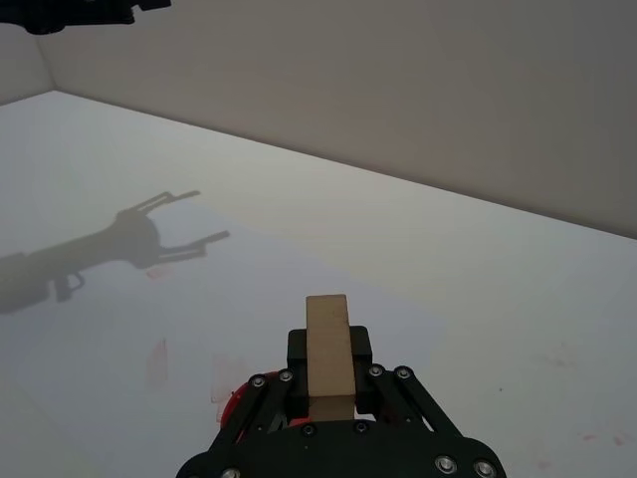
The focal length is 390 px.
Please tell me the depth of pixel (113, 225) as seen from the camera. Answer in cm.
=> About 38.6 centimeters.
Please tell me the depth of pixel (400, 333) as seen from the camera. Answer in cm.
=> About 28.4 centimeters.
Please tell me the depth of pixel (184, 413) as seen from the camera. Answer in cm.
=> About 23.9 centimeters.
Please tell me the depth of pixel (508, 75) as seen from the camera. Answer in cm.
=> About 35.0 centimeters.
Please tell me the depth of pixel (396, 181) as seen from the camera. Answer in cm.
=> About 44.3 centimeters.
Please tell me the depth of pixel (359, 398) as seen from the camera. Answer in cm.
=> About 14.2 centimeters.
